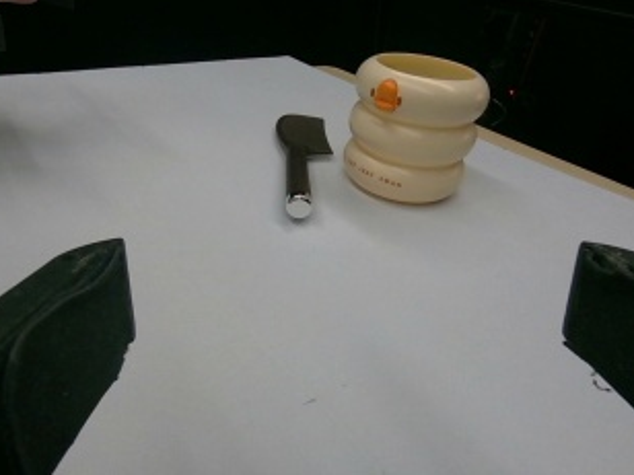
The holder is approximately nine centimetres in width.
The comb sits thirty-seven centimetres from the camera.
